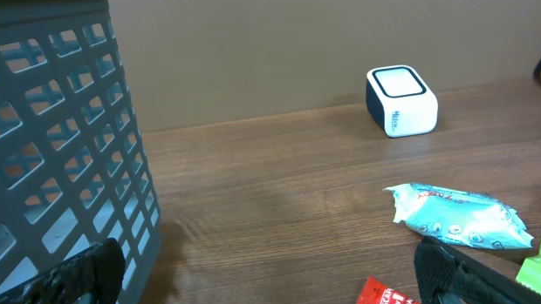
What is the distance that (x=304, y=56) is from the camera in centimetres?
56.1

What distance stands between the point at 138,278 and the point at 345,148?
0.345 m

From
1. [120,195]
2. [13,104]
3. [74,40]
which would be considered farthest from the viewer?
[120,195]

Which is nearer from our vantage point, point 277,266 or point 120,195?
point 120,195

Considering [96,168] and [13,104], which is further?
[96,168]

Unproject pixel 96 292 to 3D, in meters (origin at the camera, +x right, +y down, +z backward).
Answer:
(-0.049, 0.040, -0.079)

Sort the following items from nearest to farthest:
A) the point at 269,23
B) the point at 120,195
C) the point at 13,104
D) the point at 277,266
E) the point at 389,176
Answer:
1. the point at 13,104
2. the point at 120,195
3. the point at 277,266
4. the point at 389,176
5. the point at 269,23

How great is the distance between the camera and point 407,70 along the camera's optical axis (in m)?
0.505

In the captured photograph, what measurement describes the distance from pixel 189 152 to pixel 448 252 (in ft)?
1.614

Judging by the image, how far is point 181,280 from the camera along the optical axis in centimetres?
28.9

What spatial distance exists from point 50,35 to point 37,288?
0.542 ft

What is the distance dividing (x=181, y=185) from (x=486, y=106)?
0.571 m

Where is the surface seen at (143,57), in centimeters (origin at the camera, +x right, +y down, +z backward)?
(-24.3, -18.2, -54.2)

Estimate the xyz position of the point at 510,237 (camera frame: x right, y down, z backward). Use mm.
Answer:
(218, 78, -253)

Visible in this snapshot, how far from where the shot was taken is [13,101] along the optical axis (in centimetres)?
13.8

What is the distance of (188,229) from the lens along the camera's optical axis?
0.352m

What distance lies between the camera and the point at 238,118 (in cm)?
62.3

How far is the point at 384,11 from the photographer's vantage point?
0.527 meters

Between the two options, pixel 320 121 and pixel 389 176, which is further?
pixel 320 121

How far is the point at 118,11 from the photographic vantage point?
49.8 cm

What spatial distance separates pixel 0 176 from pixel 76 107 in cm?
6.9

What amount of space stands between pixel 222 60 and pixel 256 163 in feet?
0.750

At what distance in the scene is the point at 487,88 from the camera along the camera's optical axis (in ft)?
1.953
